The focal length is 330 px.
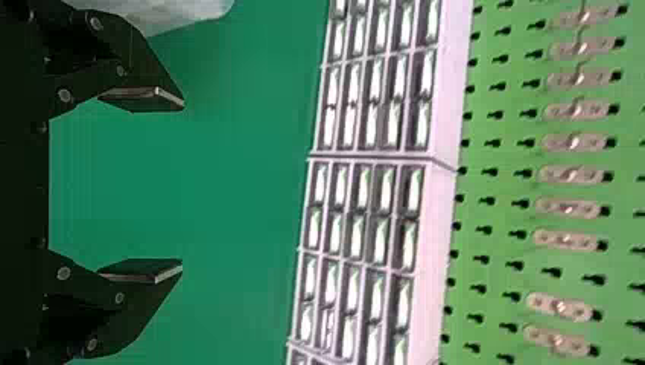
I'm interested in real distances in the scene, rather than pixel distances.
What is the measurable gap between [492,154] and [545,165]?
0.080 metres

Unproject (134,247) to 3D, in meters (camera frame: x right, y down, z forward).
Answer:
(-0.209, 0.068, 0.361)

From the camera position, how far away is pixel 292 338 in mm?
574

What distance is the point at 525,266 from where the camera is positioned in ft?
1.699

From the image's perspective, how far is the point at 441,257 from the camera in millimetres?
553

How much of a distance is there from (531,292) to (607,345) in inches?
4.17

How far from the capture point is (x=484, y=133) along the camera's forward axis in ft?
1.879

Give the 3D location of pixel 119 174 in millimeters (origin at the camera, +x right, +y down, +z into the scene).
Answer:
(-216, -12, 344)

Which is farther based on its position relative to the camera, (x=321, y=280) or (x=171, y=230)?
(x=321, y=280)

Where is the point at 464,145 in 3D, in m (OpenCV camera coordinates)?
(0.257, -0.074, 0.599)

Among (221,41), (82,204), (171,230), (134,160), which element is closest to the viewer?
(82,204)

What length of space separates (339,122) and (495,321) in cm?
42.0

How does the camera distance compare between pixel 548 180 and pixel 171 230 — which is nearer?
pixel 171 230

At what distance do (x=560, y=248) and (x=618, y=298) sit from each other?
0.295 ft

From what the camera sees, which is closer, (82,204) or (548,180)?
(82,204)

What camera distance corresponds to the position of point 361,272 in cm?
51.2

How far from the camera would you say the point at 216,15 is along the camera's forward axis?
0.270 meters

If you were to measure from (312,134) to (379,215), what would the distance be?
0.201 meters

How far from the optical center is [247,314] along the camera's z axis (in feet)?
1.651

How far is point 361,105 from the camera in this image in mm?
542

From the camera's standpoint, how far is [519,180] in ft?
1.755

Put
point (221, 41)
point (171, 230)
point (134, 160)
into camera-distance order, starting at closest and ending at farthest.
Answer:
point (134, 160), point (171, 230), point (221, 41)

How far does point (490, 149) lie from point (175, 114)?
496 mm
